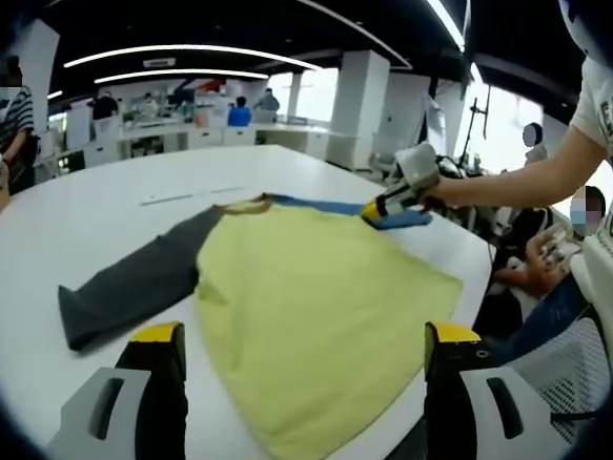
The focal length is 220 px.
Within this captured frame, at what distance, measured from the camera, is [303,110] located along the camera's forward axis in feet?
17.522

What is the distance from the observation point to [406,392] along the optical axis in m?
0.158

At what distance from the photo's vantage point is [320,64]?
181.05 inches

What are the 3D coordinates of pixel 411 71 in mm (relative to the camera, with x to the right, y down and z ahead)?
(2319, -3472, 3581)

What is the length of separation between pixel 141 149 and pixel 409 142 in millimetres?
5654

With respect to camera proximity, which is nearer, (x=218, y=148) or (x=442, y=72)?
(x=218, y=148)

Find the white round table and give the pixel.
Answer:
[84, 210]

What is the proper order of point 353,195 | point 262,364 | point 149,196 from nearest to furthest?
1. point 262,364
2. point 149,196
3. point 353,195

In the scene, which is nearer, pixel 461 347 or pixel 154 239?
pixel 461 347

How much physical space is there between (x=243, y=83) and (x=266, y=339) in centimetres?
717.1

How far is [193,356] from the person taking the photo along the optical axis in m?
0.166

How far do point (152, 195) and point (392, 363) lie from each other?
0.573 meters

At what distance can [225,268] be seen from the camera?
0.930 feet

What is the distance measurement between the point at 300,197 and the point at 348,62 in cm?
464.7

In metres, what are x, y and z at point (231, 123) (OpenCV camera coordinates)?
(-0.897, -1.292, 2.375)

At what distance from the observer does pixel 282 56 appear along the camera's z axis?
427.9 cm

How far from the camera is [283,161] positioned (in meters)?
0.877

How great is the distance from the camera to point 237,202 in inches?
18.59
